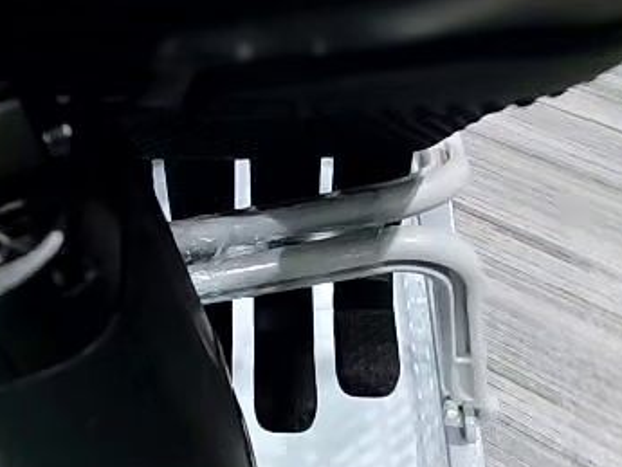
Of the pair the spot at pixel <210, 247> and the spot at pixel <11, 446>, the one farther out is the spot at pixel <210, 247>.
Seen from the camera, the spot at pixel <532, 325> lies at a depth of 25.7 in.
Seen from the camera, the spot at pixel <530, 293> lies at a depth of 26.7 in.
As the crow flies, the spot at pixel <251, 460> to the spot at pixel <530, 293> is 25.6 in.
